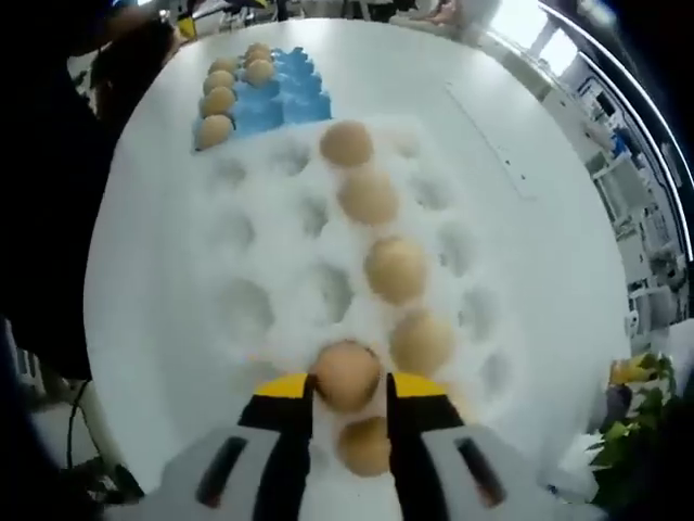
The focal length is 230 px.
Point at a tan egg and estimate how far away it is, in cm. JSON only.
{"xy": [396, 263], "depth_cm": 13.2}
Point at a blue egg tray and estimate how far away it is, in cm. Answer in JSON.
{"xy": [293, 98], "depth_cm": 18.1}
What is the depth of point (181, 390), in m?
0.125
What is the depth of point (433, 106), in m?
0.252
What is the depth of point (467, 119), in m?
0.259
